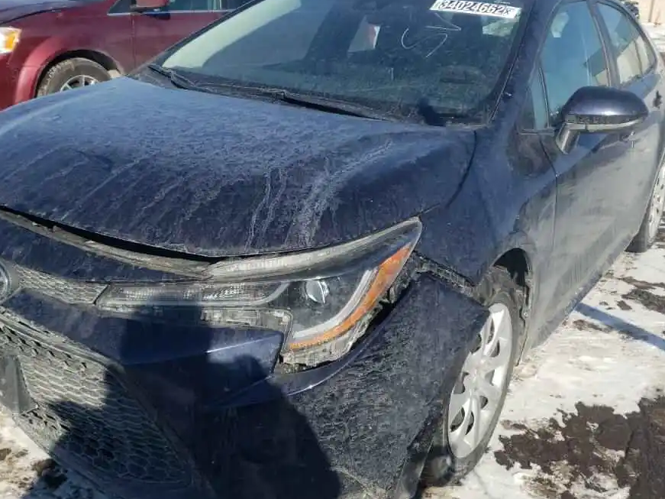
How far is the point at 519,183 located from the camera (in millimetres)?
2571

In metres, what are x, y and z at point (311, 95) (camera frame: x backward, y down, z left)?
(-2.86, -0.59, 0.08)

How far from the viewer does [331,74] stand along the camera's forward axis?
3.02 metres

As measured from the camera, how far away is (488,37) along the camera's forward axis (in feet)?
9.82

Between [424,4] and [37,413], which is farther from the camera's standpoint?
[424,4]

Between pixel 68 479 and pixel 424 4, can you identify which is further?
pixel 424 4

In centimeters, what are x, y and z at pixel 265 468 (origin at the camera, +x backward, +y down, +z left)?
(-183, 52, 16)

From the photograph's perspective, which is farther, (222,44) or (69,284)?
(222,44)

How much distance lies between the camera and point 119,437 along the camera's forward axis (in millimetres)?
1918

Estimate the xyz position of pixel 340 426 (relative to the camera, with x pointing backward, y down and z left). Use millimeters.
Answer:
(-1873, 433, -18)

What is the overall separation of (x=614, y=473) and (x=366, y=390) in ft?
4.26

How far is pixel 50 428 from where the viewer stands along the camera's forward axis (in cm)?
203

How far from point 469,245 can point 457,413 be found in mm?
558

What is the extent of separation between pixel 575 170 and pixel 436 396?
1378 mm

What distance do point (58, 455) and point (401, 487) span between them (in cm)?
92

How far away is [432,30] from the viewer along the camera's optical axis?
3.10m

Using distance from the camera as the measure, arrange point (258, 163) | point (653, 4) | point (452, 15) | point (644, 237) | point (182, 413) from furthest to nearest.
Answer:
1. point (653, 4)
2. point (644, 237)
3. point (452, 15)
4. point (258, 163)
5. point (182, 413)

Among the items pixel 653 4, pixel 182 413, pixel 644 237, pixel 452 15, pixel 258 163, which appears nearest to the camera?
pixel 182 413

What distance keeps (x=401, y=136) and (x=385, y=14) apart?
1.01 meters

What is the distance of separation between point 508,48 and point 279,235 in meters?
1.47

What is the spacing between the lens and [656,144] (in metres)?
4.35

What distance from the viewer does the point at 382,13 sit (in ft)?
10.8

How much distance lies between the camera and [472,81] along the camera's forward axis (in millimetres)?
2811
